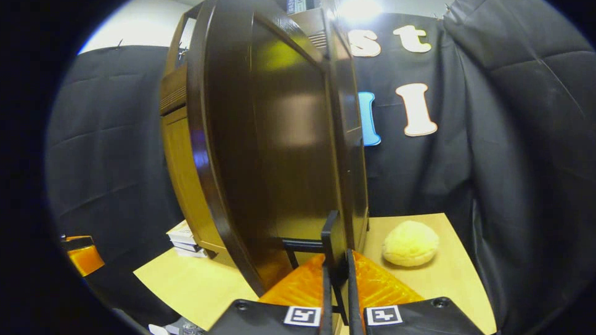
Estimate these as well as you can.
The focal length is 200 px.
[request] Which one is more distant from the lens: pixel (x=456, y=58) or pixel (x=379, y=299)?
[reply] pixel (x=456, y=58)
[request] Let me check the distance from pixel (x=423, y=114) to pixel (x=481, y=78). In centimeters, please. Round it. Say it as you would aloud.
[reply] forty-one centimetres
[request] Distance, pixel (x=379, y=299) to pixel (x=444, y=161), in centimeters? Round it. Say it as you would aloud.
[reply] ninety-six centimetres
